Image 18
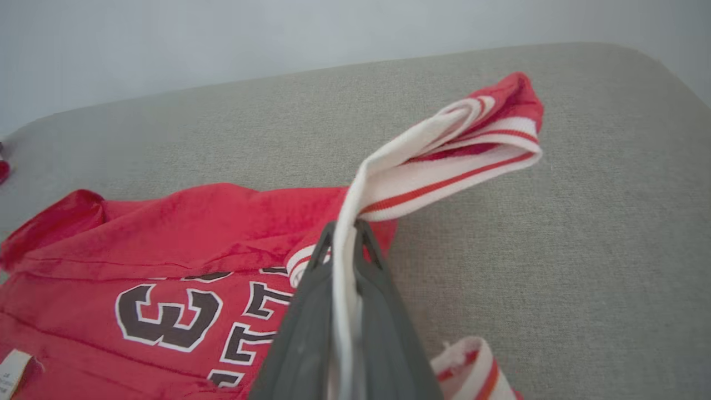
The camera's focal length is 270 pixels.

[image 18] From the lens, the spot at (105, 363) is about 0.171 meters away.
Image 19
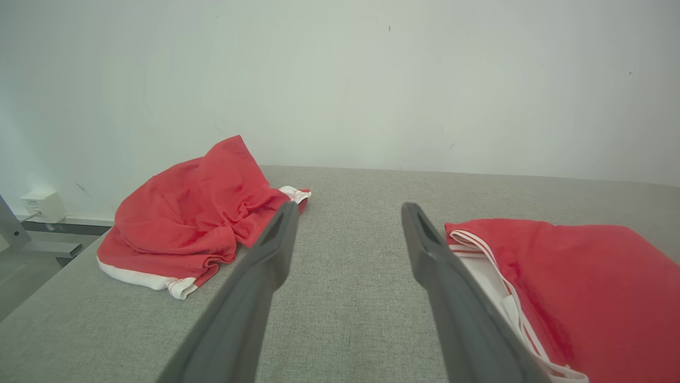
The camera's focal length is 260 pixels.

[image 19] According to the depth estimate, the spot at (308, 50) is 0.549 meters from the camera.
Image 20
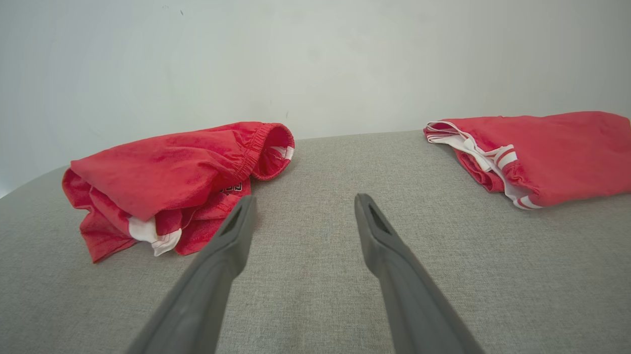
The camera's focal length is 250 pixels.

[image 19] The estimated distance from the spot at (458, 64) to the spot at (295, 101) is 0.372 meters.
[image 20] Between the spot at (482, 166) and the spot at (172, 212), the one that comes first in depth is the spot at (172, 212).
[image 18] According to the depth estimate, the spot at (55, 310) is 0.198 meters from the camera.
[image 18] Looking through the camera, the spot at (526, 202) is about 0.194 meters away.
